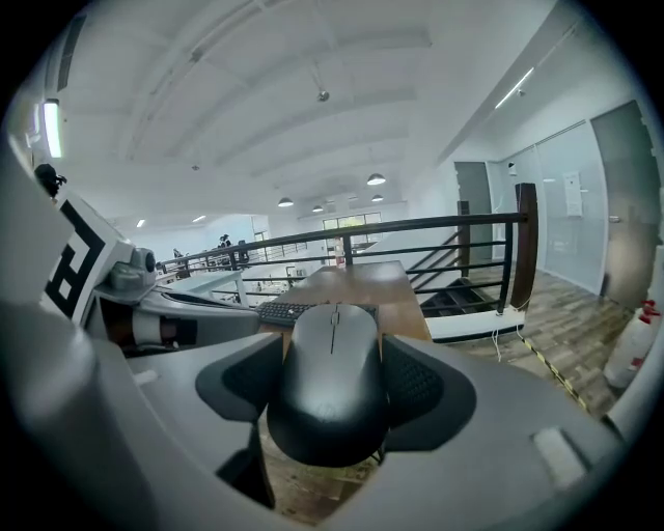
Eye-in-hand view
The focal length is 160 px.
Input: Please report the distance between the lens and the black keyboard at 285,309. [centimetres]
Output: around 53.6 cm
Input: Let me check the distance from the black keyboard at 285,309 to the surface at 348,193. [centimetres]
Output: around 786.9 cm
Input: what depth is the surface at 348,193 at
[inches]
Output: around 293.3 in
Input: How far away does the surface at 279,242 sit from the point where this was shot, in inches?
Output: around 56.3 in
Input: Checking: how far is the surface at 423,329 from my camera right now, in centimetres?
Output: around 34.6 cm
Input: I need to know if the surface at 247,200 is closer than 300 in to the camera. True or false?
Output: true
